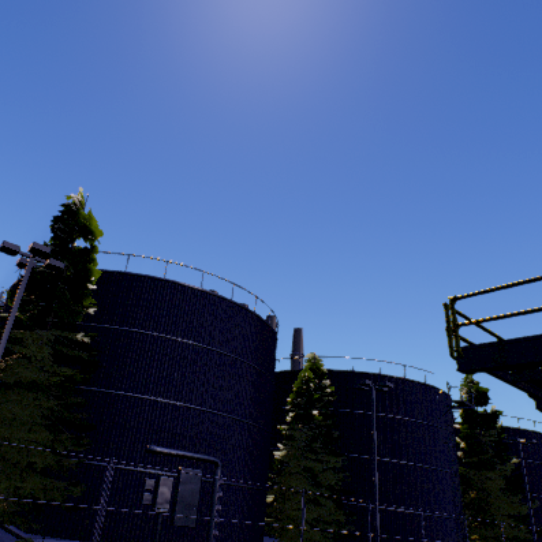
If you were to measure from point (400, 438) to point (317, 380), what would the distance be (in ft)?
23.3

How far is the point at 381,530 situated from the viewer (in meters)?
30.2

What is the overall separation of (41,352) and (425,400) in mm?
29445

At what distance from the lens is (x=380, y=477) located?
31.8m

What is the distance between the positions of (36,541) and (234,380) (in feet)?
37.6

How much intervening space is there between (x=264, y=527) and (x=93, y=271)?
1737 cm

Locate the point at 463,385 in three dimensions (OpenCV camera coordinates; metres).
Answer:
(19.02, 11.95, 47.47)

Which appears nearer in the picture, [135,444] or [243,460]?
[135,444]

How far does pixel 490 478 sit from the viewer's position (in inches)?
1665

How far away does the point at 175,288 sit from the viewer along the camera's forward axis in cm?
2257

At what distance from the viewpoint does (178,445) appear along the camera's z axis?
19627 mm

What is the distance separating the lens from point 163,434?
63.9ft

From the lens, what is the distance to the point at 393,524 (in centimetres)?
3053

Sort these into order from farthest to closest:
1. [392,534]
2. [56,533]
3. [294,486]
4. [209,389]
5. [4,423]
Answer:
[392,534] > [294,486] > [209,389] > [56,533] > [4,423]

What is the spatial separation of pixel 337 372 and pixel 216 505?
61.4 ft

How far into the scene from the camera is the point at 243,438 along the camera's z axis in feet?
74.3

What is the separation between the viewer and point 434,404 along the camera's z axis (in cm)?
3633

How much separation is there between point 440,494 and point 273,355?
55.1 ft

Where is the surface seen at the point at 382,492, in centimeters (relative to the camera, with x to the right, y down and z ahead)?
(744, 1551, 3134)

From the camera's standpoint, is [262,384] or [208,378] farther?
[262,384]

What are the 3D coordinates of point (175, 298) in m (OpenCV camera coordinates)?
(-5.15, 1.55, 22.36)

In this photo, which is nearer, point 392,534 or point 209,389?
point 209,389

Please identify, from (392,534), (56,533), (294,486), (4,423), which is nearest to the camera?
(4,423)
